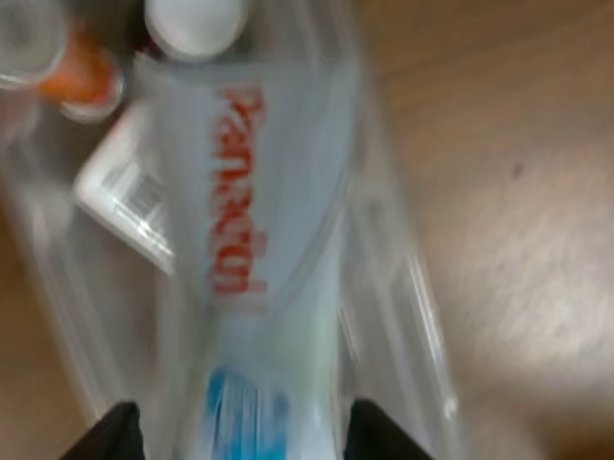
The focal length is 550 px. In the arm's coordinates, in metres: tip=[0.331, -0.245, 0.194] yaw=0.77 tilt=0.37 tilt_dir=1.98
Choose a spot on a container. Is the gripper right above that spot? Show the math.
Container: pixel (103, 287)
Where the gripper would land: (196, 256)
Offset right in the image ≈ -0.049 m
Offset up in the image ≈ -0.016 m
Image right, in the arm's axes = (cos(yaw), sin(yaw)) = (cos(0.77), sin(0.77)) = (0.718, 0.696)
Image up, in the arm's axes = (-sin(yaw), cos(yaw)) = (-0.696, 0.718)
Move = offset right * image right + offset up * image up = -0.049 * (0.718, 0.696) + (-0.016) * (-0.696, 0.718) = (-0.024, -0.046) m
Goal = tip + move = (0.331, -0.245) + (-0.024, -0.046) = (0.307, -0.291) m
Length of the move = sqrt((-0.024)^2 + (-0.046)^2) = 0.052 m
Lined up (within 0.02 m)? 0.052 >= 0.02, so no
